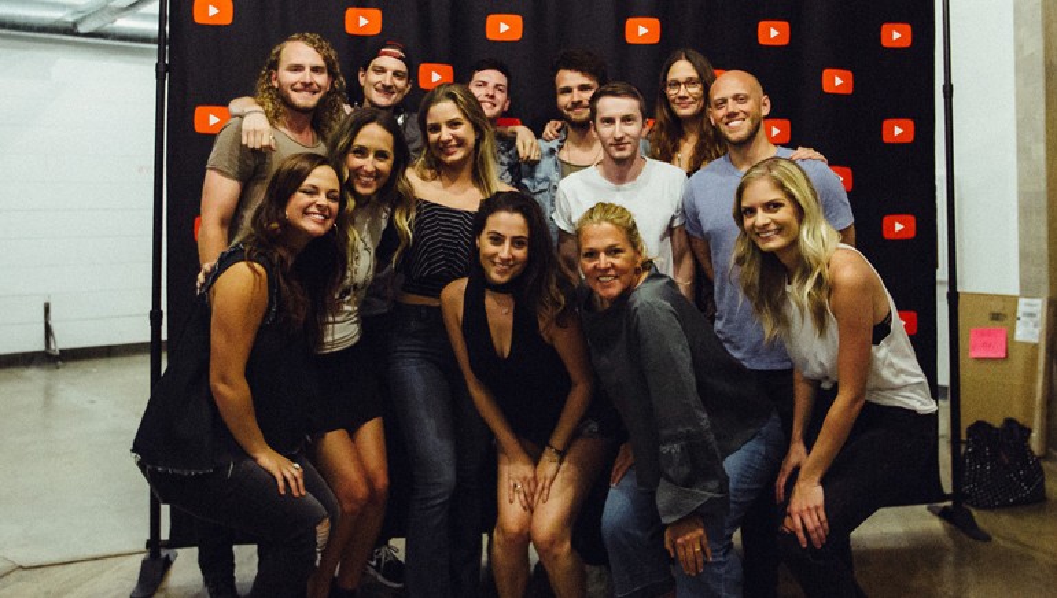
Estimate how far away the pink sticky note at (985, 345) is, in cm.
386.7
